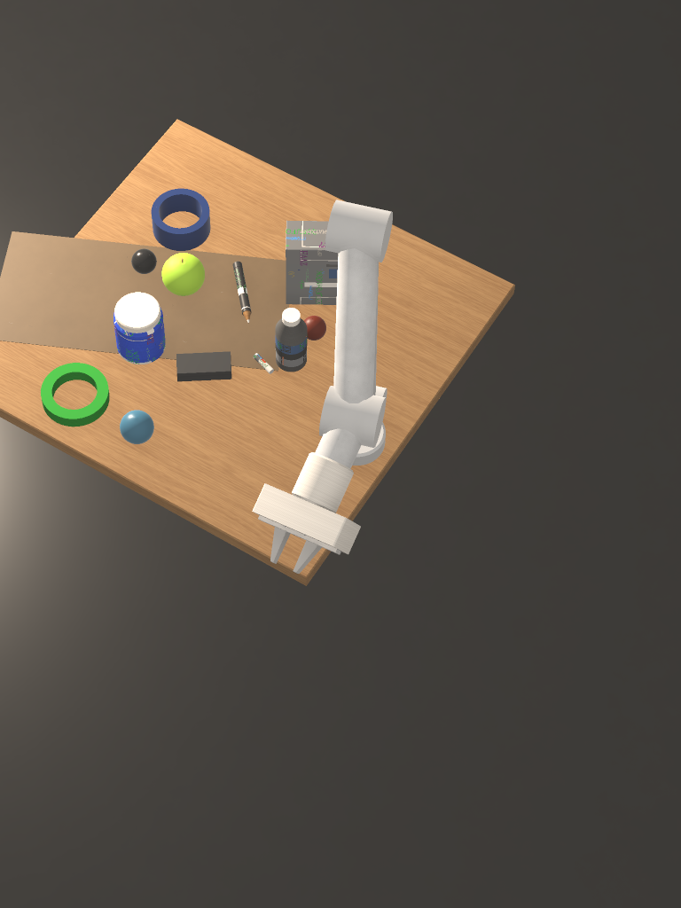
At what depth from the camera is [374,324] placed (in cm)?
287.5

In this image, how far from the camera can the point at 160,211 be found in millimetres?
3622

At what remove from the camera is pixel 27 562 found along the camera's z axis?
4004 mm

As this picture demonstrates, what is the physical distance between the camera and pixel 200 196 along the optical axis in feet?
11.898

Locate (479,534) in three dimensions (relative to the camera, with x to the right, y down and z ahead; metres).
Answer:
(0.275, 0.159, 4.057)

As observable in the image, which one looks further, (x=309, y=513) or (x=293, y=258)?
(x=293, y=258)

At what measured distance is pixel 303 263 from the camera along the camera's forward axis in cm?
346.5

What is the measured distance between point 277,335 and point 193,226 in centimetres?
30.3

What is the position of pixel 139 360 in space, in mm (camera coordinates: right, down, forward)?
(-341, -159, 3473)

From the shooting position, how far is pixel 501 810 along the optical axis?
3.750 m

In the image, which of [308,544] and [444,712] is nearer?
[308,544]

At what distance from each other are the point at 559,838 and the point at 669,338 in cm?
115.3

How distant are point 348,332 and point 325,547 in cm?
30.2

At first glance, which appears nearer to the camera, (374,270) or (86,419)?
(374,270)

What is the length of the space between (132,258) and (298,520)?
0.880 meters

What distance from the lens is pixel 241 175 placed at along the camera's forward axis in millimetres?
3717

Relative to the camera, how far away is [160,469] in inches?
133.14

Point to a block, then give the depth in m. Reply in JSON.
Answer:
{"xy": [204, 366], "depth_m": 3.462}
